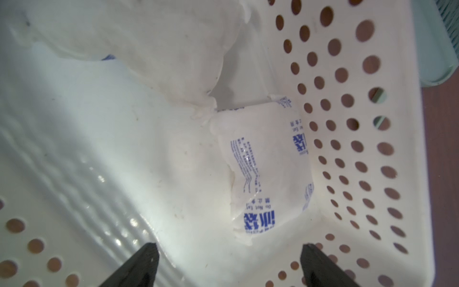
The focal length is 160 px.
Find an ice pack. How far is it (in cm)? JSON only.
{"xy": [268, 179], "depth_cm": 11.6}
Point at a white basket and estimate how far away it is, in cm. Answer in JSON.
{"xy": [348, 149], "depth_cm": 11.2}
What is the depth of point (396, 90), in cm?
7.9
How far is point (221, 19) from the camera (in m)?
0.09
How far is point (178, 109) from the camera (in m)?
0.12
